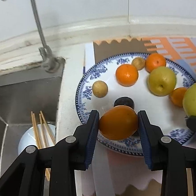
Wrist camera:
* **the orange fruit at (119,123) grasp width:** 3.4 centimetres
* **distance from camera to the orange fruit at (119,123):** 10.2 centimetres
